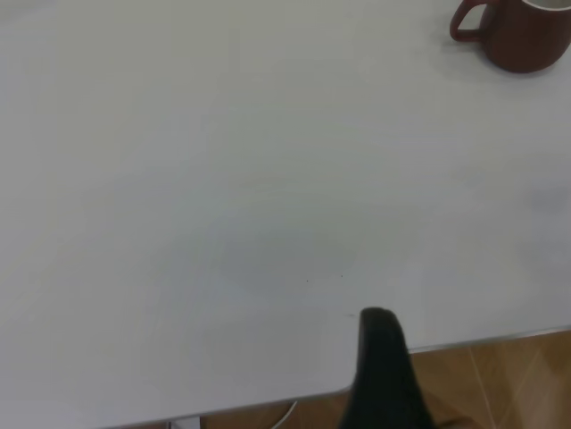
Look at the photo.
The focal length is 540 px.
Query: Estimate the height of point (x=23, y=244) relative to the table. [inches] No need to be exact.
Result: It's 0 inches up.
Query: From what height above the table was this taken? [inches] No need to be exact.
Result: The camera is at 19 inches.
